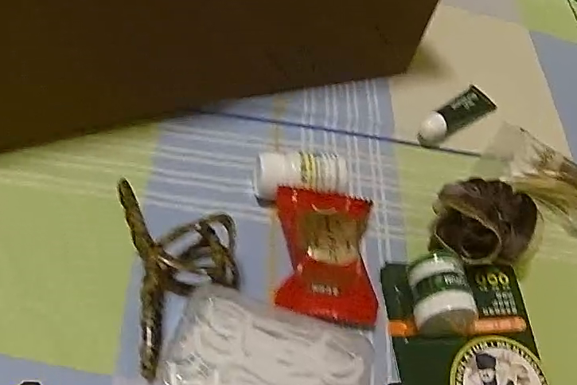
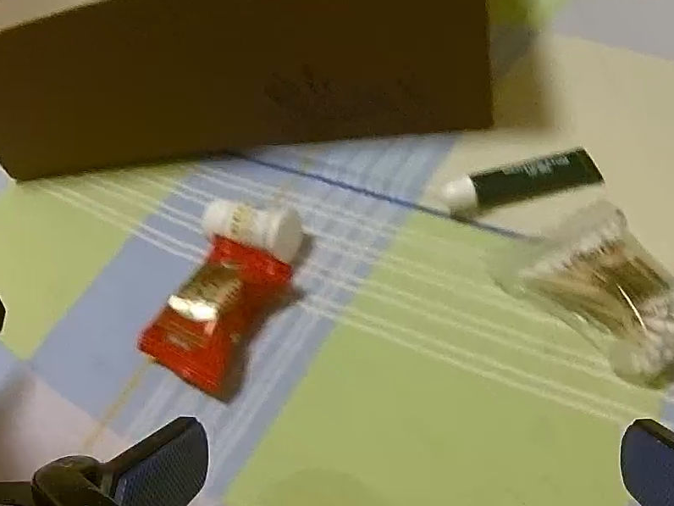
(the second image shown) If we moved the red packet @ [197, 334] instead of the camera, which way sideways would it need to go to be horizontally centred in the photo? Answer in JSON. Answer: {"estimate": "right"}
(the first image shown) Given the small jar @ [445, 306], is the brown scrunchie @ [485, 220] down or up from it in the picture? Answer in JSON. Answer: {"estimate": "up"}
